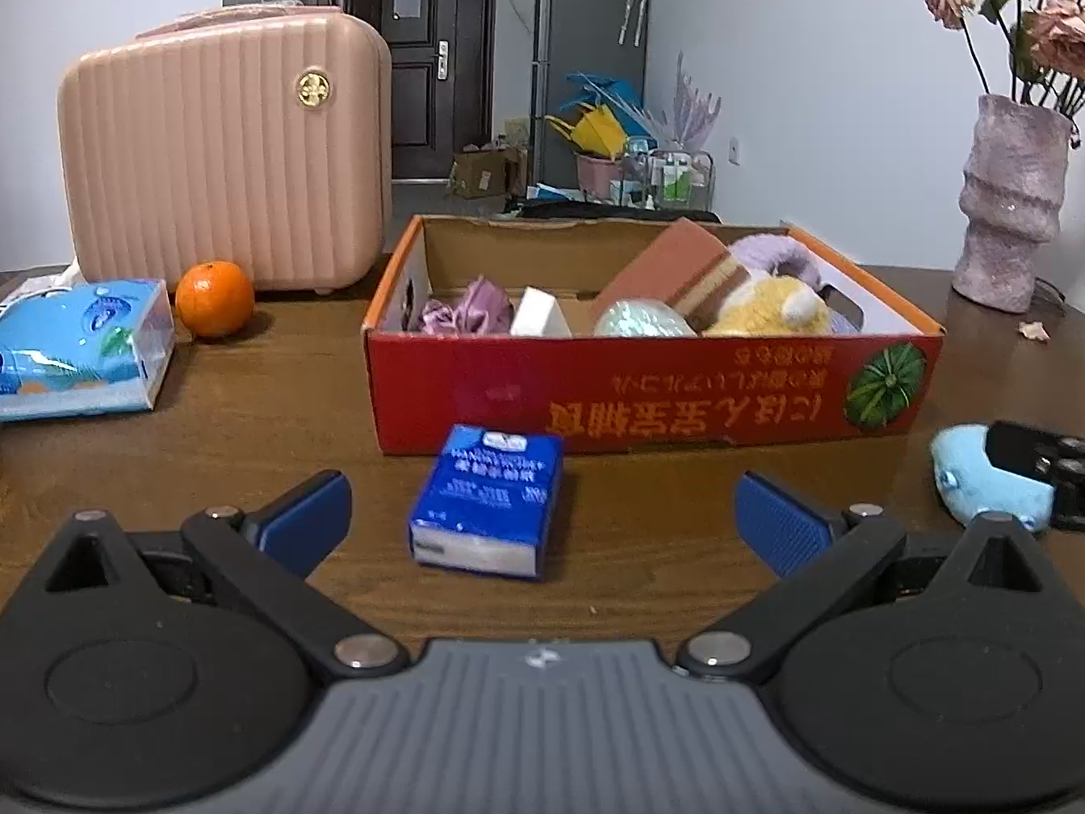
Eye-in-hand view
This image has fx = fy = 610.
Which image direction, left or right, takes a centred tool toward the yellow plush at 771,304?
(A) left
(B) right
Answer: (B) right
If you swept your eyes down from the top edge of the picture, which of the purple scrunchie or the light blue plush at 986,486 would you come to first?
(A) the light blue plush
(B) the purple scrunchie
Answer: (B) the purple scrunchie
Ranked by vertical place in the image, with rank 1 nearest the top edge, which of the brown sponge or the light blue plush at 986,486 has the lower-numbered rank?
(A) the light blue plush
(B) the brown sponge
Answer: (B) the brown sponge
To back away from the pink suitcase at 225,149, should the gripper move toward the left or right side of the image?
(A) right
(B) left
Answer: (A) right
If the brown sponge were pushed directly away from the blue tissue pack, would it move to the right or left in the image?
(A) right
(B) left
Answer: (A) right
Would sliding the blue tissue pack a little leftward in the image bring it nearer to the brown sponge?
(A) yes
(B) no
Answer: (B) no
